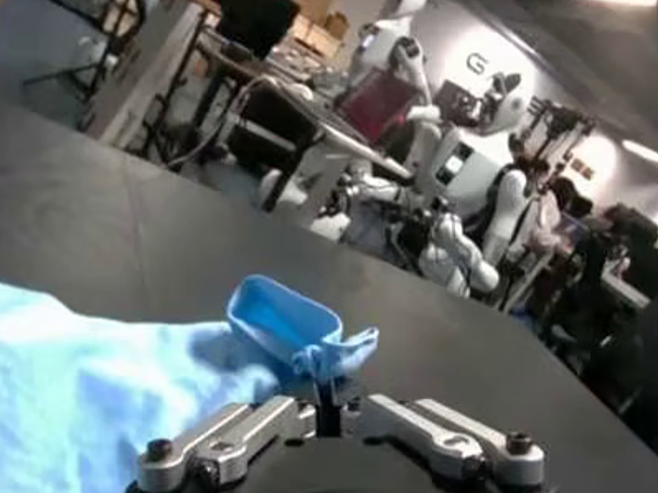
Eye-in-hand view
Out of the point at <582, 447> and the point at <15, 277>, closest to the camera is the point at <15, 277>.
The point at <50, 45> lies at roughly 384.0cm from the camera.
Measured from the camera, the point at <206, 17> is 217.5cm away.
Of the point at <437, 378> and the point at <475, 238>, the shallower in depth is the point at <437, 378>.
